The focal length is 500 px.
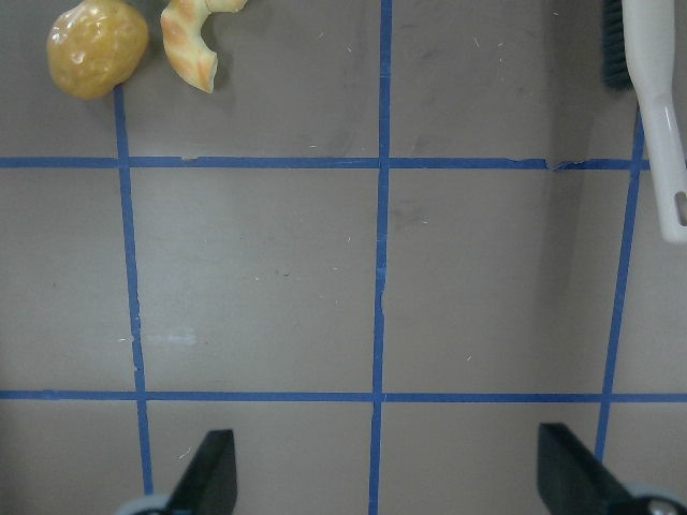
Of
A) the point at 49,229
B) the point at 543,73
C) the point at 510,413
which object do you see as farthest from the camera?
the point at 510,413

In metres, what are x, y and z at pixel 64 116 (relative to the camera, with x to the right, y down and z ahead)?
(-0.259, -0.133, 0.460)

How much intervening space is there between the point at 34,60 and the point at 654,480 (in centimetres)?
75.4

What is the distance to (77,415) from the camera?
0.524 metres

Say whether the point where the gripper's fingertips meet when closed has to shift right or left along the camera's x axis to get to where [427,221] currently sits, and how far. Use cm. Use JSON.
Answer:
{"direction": "right", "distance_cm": 6.7}

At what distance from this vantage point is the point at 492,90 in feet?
1.488

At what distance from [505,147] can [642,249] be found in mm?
170

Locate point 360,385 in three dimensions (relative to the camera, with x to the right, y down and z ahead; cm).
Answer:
(1.6, 13.1, 51.4)

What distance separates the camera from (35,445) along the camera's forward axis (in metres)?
0.532

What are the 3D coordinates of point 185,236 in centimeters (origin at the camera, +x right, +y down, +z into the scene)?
(-15.4, -2.2, 48.2)

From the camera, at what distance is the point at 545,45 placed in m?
0.445

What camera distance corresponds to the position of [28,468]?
0.538m

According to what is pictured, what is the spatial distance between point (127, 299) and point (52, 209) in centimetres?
11.1

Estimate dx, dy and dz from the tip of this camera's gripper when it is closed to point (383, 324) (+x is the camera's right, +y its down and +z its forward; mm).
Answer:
(27, 8, 340)

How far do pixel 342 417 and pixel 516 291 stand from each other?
0.220m

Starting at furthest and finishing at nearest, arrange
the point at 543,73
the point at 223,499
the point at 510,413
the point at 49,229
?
the point at 510,413 > the point at 49,229 > the point at 543,73 > the point at 223,499

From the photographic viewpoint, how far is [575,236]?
1.579 feet

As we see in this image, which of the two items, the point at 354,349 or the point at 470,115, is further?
the point at 354,349

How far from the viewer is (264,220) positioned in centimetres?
47.9

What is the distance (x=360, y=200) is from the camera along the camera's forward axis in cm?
47.4

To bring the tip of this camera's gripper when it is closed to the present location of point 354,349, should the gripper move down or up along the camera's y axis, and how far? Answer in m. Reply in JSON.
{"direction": "down", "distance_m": 0.034}

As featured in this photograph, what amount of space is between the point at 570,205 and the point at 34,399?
1.896 ft

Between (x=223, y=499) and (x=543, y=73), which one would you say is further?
(x=543, y=73)

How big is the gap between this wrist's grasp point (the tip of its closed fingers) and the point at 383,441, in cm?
39.3

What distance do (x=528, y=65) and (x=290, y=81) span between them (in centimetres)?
21.6

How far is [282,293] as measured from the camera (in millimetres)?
494

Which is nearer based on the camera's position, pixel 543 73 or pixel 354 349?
pixel 543 73
